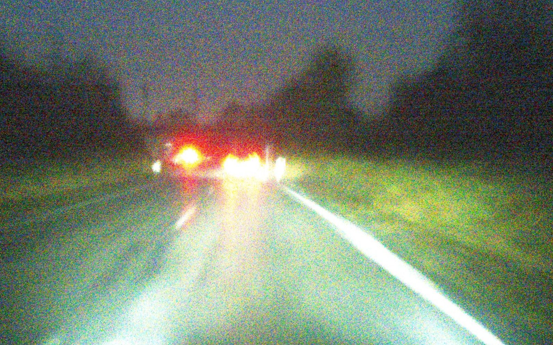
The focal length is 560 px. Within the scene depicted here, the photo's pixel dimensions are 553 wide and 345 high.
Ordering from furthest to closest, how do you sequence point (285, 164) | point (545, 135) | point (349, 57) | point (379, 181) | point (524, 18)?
point (349, 57), point (285, 164), point (379, 181), point (524, 18), point (545, 135)

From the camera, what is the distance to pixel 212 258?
8.29 m

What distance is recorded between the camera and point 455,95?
83.3 feet

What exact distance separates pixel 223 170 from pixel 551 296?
26304mm

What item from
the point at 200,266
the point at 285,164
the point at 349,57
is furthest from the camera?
the point at 349,57

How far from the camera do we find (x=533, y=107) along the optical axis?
16328 millimetres

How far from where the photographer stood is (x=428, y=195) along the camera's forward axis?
1970 cm

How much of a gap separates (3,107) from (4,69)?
3445 millimetres

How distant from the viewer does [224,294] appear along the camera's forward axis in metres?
6.27

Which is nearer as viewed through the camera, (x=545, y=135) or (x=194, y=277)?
(x=194, y=277)

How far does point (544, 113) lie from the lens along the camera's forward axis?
15.7 metres

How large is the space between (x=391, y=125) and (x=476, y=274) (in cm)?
2485

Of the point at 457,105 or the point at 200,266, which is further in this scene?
the point at 457,105

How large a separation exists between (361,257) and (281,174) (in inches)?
1386

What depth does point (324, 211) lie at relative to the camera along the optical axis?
51.7 feet

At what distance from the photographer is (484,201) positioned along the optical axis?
15295 mm

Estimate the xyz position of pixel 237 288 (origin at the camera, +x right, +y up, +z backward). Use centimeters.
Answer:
(-46, -128, -652)

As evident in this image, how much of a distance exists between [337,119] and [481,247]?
1438 inches

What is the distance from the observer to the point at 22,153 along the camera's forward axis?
88.5 ft

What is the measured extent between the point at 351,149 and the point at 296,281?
3376 centimetres

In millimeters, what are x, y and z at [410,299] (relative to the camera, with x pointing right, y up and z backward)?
(1480, -1338, -6217)

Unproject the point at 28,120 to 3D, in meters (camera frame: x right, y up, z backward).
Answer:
(-12.42, 2.50, -27.73)

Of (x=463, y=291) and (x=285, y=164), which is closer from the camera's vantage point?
(x=463, y=291)
